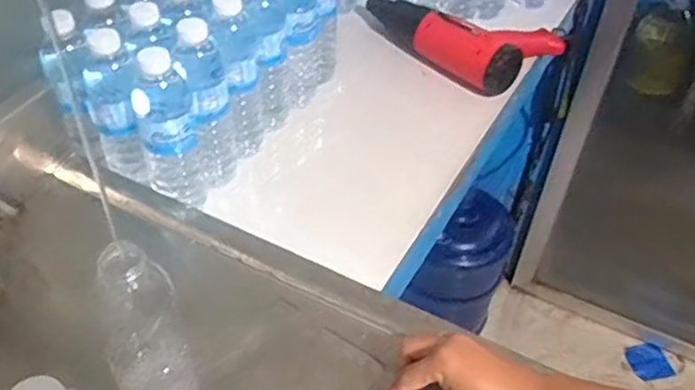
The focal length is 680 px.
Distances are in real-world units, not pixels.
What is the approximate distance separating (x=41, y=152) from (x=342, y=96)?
0.424 meters

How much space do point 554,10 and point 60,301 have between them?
880 mm

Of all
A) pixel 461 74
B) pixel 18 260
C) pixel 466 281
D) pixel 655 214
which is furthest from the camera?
pixel 655 214

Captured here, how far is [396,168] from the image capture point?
100.5 cm

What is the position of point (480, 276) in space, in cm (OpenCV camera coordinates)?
(27.5, 17.0, 140.2)

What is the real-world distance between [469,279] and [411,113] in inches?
21.16

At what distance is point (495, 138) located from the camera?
154.2 cm

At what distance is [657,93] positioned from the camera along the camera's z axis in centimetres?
214.1

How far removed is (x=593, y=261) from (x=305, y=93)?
101.6 cm

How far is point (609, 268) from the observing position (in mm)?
1646

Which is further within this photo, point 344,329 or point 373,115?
point 373,115

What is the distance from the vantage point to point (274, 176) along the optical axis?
3.287 feet

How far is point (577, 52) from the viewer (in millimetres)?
1275

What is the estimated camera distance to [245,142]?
2.828 ft

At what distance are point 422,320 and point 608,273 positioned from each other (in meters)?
1.153

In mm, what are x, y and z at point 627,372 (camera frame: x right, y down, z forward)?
(664, 423, 1599)

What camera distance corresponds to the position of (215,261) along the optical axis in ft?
2.302

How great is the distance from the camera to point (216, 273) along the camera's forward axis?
69.0 centimetres

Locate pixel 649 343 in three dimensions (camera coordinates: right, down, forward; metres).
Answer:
(0.725, 0.358, 1.623)

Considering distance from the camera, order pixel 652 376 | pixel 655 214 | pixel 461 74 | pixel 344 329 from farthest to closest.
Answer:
pixel 655 214 > pixel 652 376 > pixel 461 74 > pixel 344 329

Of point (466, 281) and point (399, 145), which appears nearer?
point (399, 145)

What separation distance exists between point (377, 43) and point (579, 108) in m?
0.547

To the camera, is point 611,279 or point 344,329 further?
point 611,279
